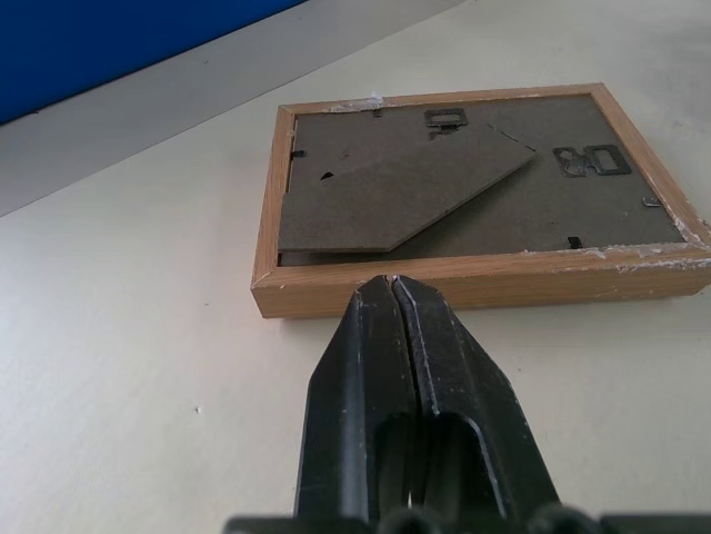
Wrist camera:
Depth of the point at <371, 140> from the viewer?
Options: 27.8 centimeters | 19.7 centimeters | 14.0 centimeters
19.7 centimeters

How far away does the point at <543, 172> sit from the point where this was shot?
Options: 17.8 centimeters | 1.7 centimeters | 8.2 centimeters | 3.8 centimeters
17.8 centimeters

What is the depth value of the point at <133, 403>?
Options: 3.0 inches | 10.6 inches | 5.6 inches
5.6 inches

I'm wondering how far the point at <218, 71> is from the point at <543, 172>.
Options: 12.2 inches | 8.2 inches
8.2 inches

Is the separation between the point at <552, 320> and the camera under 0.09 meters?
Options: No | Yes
No

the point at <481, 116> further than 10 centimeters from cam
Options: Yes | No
Yes

